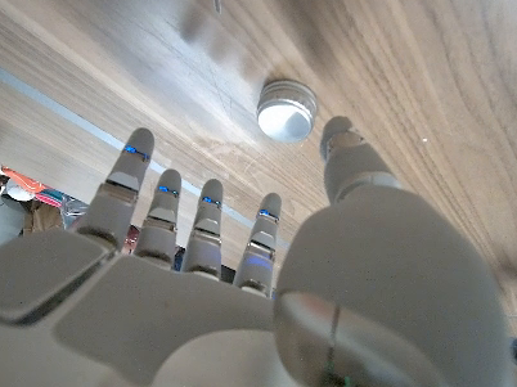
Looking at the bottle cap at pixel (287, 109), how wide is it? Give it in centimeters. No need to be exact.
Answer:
4 centimetres
